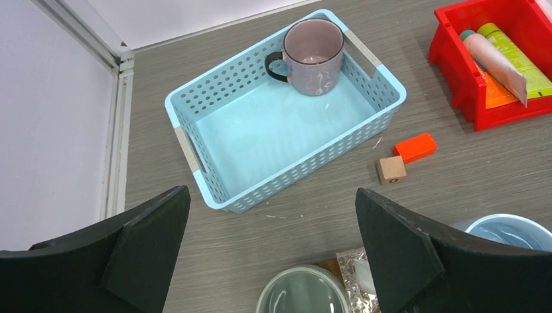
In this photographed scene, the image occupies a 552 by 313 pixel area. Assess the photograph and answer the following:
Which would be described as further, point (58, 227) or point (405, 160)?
point (58, 227)

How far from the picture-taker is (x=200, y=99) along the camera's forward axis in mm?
478

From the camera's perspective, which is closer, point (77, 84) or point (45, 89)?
point (45, 89)

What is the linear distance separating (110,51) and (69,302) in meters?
0.70

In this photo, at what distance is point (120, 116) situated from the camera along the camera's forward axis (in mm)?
585

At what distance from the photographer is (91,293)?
0.07 meters

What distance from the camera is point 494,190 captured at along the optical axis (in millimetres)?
378

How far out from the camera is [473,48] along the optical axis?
1.377ft

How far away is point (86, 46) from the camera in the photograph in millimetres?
588

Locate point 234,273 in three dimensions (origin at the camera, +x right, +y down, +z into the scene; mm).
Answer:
(-58, 165, 404)

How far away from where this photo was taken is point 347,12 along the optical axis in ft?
1.80

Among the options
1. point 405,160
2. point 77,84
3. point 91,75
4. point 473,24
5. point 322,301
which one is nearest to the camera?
point 322,301

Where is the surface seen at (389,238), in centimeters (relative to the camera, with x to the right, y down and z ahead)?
(4.2, 3.0, 10.6)

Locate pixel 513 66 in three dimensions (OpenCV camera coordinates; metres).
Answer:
(0.301, -0.114, 0.359)

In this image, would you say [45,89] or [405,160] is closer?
[405,160]

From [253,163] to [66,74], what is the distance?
395 mm

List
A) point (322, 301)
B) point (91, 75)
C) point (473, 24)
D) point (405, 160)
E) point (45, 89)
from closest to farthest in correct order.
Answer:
point (322, 301) < point (405, 160) < point (473, 24) < point (45, 89) < point (91, 75)

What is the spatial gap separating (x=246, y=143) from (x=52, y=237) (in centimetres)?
33.1

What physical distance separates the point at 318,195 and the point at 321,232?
53mm

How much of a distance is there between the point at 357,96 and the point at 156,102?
375mm

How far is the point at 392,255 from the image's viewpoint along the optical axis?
4.07 inches

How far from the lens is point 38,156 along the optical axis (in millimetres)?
443

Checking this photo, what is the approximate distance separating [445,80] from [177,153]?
1.506 feet
